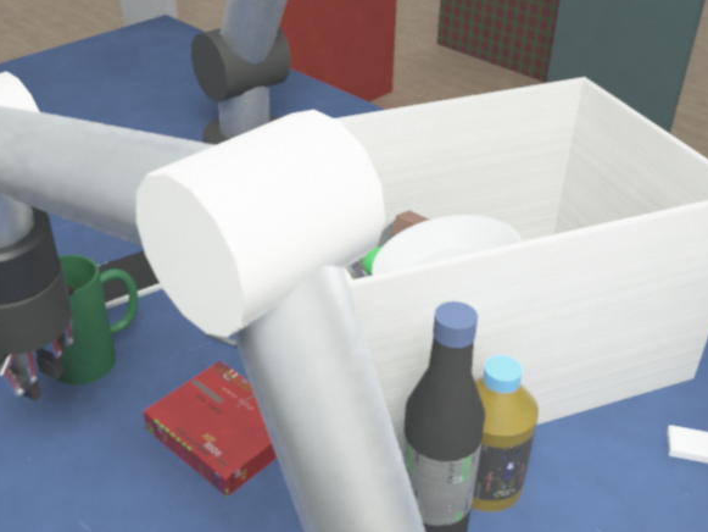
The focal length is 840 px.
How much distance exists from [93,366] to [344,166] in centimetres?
58.7

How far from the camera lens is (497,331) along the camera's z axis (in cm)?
71.2

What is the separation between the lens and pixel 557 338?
747 millimetres

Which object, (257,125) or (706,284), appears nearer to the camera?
(706,284)

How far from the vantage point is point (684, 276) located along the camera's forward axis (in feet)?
2.507

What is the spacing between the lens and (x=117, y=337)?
0.898m

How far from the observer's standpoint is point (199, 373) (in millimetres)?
856

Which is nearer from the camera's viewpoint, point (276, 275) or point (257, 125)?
point (276, 275)

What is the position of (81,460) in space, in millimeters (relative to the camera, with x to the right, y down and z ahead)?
(-250, 178, 761)

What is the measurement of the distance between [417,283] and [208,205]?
1.209ft

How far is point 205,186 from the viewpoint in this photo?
0.970 ft

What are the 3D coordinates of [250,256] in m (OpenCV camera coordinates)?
(-0.037, -0.003, 0.295)

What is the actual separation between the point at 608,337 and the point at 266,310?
1.744 feet

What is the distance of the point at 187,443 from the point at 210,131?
1.929 feet

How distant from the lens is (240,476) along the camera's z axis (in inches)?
28.90

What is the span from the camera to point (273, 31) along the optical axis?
108.3cm

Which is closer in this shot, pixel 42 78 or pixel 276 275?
pixel 276 275
